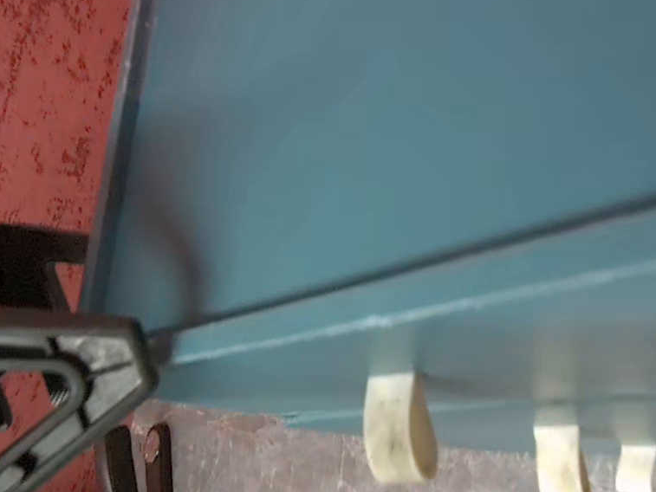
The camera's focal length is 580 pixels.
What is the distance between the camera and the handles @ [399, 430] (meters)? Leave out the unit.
0.102

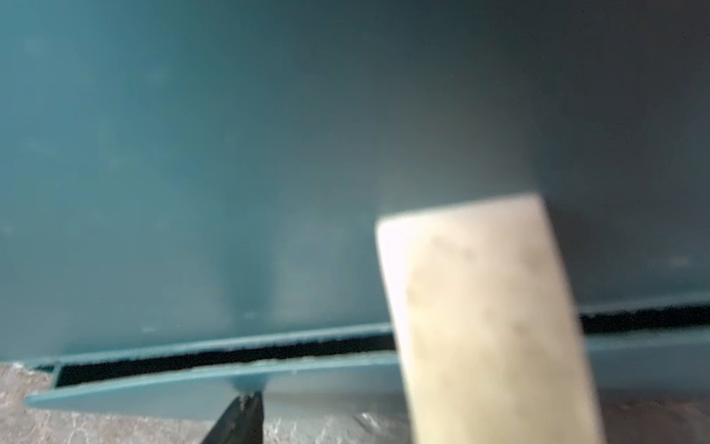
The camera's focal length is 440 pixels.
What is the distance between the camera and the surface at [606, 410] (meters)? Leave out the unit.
0.127

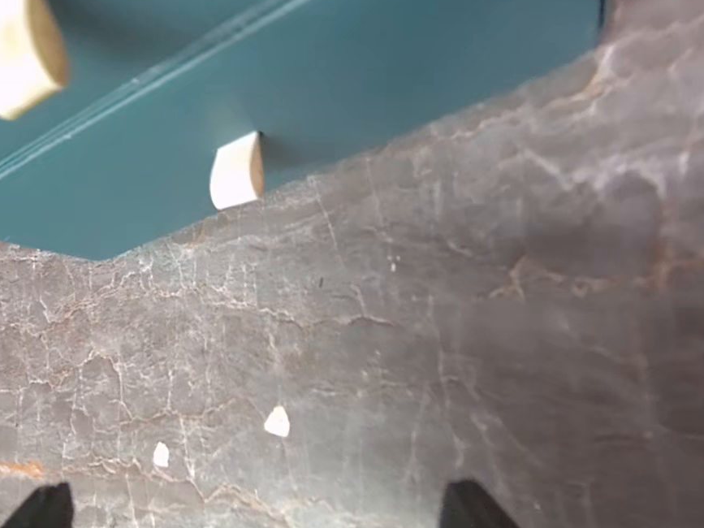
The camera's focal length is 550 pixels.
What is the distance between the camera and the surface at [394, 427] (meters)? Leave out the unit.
0.164

